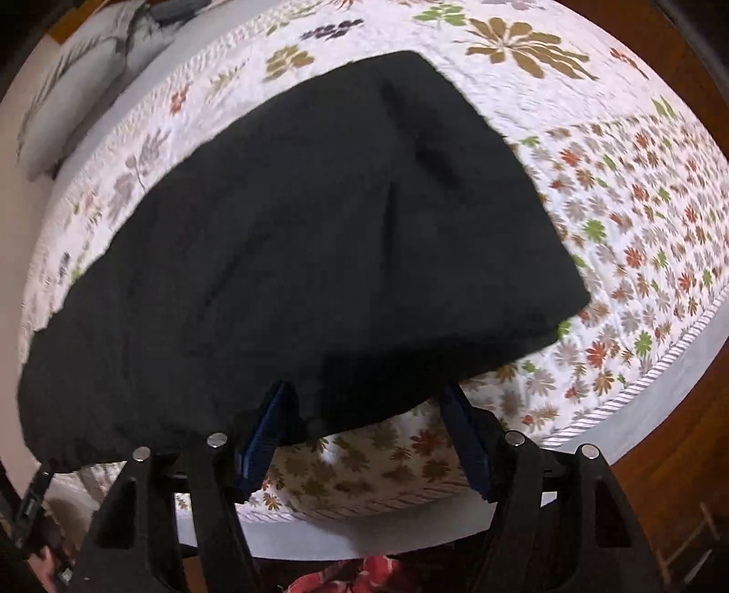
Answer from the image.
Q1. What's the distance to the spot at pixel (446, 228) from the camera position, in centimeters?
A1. 14.0

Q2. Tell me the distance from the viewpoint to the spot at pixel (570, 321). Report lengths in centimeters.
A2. 12.2

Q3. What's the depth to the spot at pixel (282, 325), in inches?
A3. 5.9

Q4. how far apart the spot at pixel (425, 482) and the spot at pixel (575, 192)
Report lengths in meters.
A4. 0.198

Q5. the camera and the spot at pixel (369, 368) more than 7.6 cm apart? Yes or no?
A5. Yes

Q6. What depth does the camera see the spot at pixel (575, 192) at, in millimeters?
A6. 128

